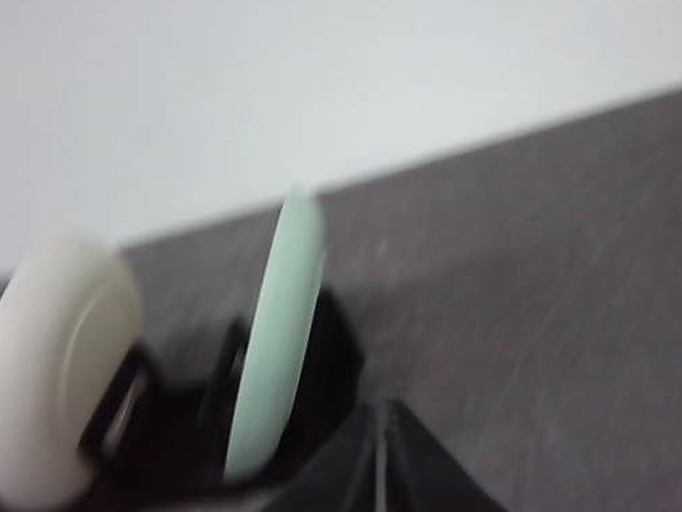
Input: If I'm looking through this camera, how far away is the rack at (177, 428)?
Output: Roughly 50.9 cm.
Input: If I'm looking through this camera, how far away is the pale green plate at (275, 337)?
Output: Roughly 32.0 cm.
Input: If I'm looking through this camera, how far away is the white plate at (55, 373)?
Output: Roughly 38.8 cm.
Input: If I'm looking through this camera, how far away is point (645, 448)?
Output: Roughly 34.7 cm.
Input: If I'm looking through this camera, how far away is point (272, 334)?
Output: Roughly 32.0 cm.
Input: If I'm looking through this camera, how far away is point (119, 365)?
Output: Roughly 47.7 cm.
